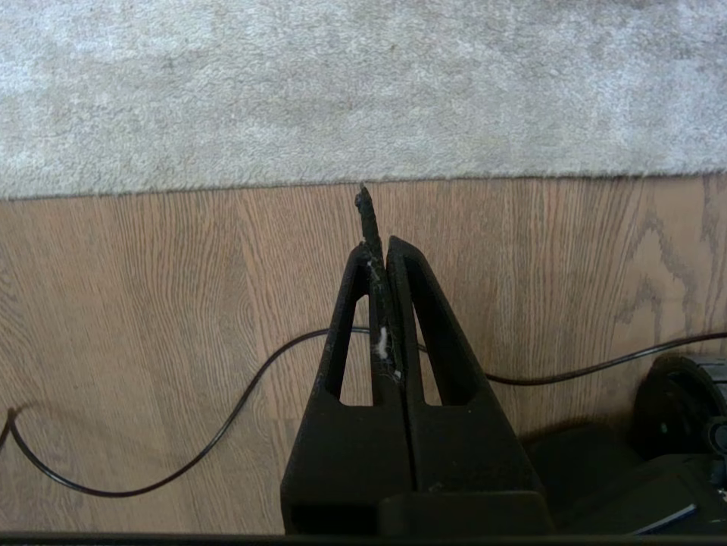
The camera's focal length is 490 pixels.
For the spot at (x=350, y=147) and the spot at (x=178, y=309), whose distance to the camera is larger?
spot at (x=178, y=309)
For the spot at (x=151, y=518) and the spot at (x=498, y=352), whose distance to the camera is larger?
spot at (x=151, y=518)
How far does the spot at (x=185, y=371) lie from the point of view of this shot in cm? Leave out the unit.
55.9
